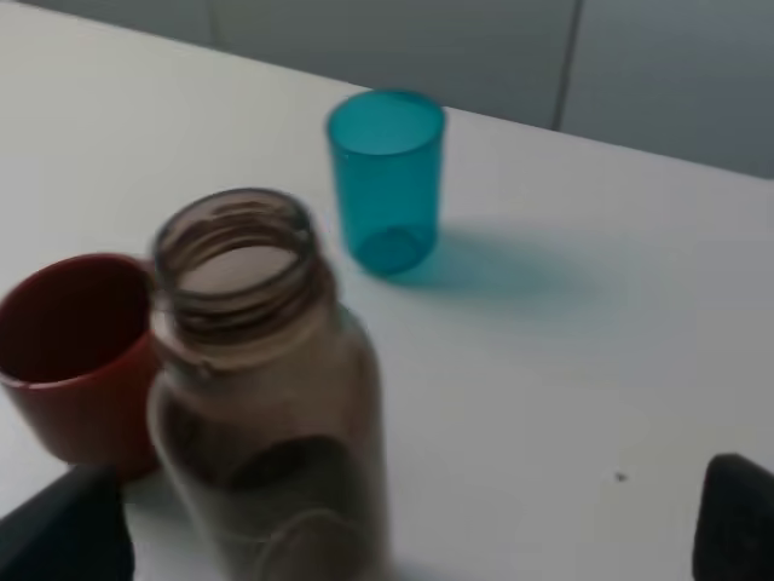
The estimated depth of the red cup @ [71, 356] from the camera is 36.3cm.
The estimated depth of the teal cup @ [387, 180] from the camera is 40.5cm.
Physically, the teal cup @ [387, 180] is about 10.8cm in length.
The physical width of the teal cup @ [387, 180] comes out to 6.1cm.
